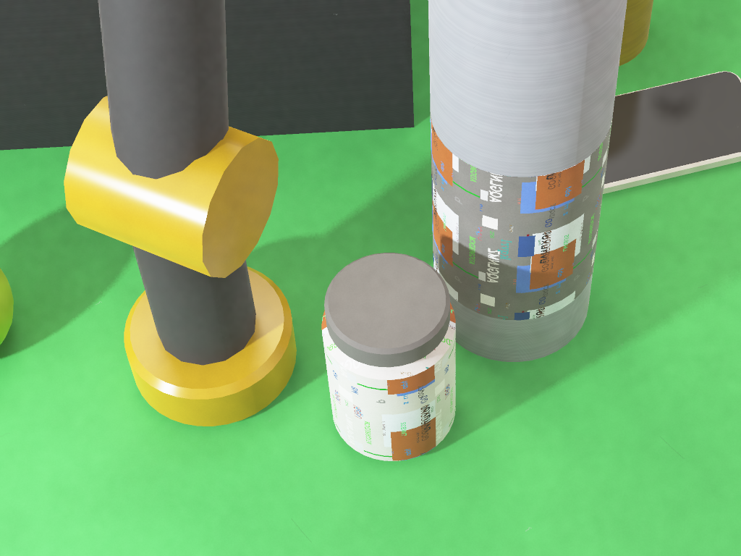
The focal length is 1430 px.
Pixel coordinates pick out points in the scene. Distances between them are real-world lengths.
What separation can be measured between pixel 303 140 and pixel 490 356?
201 millimetres

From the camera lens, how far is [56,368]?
0.80 meters

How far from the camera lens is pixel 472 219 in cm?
70.5

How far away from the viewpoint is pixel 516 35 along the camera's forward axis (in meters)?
0.60

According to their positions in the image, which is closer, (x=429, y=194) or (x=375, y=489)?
(x=375, y=489)

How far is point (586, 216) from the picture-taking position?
71.4 cm

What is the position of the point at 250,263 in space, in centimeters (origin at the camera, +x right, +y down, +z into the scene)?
(-7.0, -0.8, 84.2)

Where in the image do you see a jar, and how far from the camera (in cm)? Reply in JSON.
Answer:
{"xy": [390, 355], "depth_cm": 67.7}

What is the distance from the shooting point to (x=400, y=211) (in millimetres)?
861

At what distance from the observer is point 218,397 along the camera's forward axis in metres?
0.75

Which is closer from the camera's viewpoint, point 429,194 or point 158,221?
point 158,221

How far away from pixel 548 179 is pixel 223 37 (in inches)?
6.51

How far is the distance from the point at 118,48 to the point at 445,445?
28.4cm

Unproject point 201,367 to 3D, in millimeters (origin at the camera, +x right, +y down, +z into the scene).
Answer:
(-89, 47, 757)

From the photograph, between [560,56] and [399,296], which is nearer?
[560,56]

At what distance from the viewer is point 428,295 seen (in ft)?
2.27

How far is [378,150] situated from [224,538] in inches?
10.89

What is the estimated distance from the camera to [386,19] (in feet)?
2.72
